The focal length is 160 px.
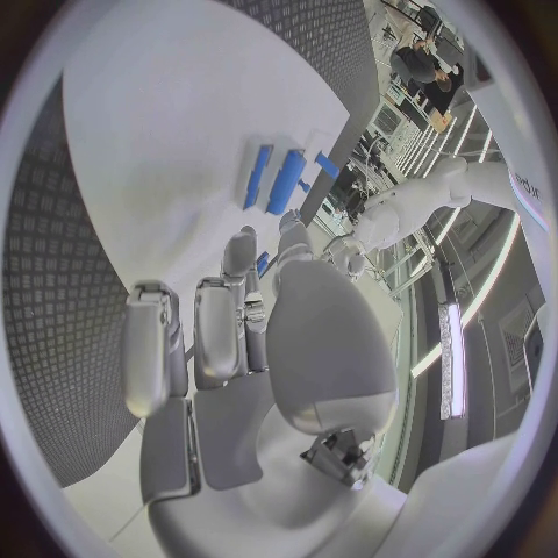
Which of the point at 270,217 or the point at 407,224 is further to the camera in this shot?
the point at 407,224

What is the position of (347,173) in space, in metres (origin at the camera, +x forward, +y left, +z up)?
(1.491, -0.825, 0.942)

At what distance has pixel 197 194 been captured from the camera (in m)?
0.101

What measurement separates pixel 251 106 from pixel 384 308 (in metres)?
1.457

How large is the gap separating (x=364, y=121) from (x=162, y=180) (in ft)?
1.942

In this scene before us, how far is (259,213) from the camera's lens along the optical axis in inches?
8.39

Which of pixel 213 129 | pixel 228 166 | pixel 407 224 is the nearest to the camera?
pixel 213 129

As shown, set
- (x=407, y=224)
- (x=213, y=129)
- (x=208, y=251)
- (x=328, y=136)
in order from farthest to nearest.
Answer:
1. (x=407, y=224)
2. (x=328, y=136)
3. (x=208, y=251)
4. (x=213, y=129)

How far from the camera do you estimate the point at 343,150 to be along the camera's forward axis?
0.392m

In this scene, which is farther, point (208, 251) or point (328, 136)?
point (328, 136)

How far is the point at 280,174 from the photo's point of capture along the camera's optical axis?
0.485ft

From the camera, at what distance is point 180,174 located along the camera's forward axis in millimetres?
79

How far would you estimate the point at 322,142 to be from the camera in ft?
0.725

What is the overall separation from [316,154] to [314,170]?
51mm

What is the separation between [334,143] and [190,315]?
38.3 centimetres

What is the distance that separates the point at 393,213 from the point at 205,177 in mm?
431

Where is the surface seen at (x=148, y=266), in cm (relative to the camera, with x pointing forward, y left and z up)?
(9.7, 9.6, 0.7)

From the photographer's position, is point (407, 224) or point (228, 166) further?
point (407, 224)

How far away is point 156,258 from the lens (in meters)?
0.101

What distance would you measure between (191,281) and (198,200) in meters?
0.090

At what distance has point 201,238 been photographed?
0.457 feet

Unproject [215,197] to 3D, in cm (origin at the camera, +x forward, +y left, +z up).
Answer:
(12.0, 4.9, 5.5)

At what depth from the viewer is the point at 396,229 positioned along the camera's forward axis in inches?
12.85
